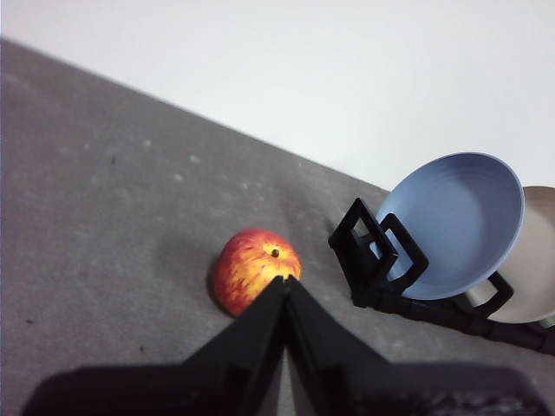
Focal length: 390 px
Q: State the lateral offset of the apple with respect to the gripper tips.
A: 2.5 cm to the left
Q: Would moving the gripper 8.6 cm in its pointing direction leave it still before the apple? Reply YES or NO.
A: YES
